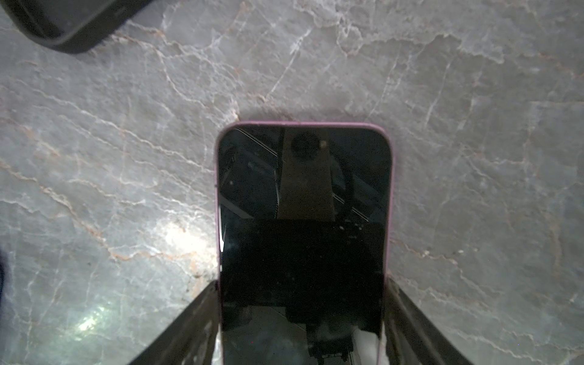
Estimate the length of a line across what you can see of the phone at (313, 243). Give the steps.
Physical size ≈ 7.2 cm
Edge pixels: (219, 243), (387, 243)
Size in the image = 387 - 219 = 168 px
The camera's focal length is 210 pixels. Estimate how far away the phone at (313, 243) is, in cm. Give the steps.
Depth = focal length × physical size / size in the image = 210 × 7.2 / 168 = 9.0 cm
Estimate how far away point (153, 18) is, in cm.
8.6
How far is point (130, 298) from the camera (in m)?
0.099
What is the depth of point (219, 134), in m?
0.090
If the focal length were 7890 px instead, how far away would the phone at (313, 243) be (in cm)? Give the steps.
Depth = focal length × physical size / size in the image = 7890 × 7.2 / 168 = 338.1 cm
